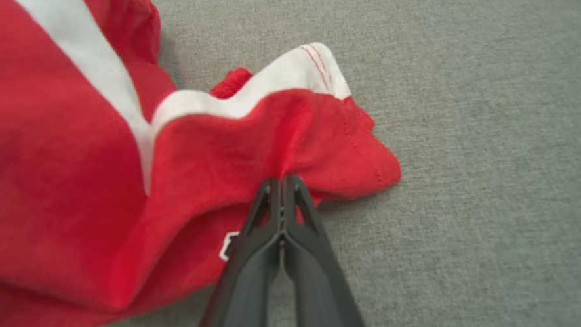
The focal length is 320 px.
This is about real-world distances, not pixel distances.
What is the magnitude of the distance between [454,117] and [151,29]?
17.5 centimetres

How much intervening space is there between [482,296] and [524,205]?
0.040 meters

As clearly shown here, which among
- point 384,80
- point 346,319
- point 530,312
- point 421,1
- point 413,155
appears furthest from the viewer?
point 421,1

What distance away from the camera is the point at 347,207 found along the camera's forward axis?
134mm

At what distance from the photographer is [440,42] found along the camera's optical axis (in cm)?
18.3

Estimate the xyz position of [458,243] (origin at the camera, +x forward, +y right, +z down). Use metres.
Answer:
(0.123, 0.062, 0.030)

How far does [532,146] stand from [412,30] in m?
0.092

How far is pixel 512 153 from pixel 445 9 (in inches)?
4.26

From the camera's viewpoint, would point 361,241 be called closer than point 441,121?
Yes

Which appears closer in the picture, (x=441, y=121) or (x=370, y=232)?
(x=370, y=232)

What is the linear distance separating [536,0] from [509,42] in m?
0.050

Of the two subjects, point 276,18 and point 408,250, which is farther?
point 276,18

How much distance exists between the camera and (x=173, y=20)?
0.223m

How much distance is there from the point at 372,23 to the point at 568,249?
0.489 feet

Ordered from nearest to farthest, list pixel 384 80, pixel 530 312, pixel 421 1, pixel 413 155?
1. pixel 530 312
2. pixel 413 155
3. pixel 384 80
4. pixel 421 1

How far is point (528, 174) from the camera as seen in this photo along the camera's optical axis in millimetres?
134

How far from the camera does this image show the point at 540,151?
0.458ft

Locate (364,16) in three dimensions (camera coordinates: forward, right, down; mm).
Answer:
(203, 46, -92)

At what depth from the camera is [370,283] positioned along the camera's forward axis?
119 millimetres

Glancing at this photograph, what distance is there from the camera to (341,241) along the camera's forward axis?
0.127 meters

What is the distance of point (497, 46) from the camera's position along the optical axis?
17.7cm

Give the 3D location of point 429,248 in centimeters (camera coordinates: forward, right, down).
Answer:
(12.4, 5.2, 3.2)

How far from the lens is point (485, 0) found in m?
0.202
